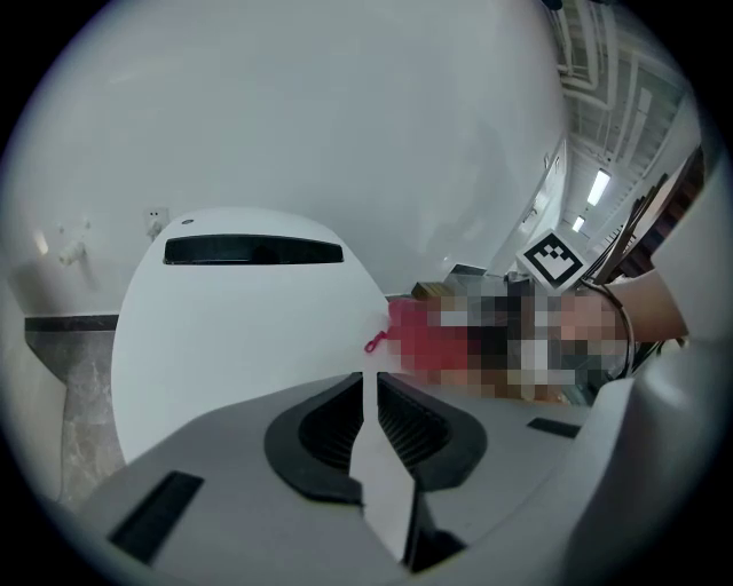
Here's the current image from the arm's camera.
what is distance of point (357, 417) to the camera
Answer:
9.6 cm
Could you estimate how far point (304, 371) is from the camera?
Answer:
18.0 cm
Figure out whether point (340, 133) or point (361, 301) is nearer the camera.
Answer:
Point (361, 301)
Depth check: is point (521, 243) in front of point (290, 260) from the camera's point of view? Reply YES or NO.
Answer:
NO
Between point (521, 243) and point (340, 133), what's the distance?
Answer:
280.1 cm
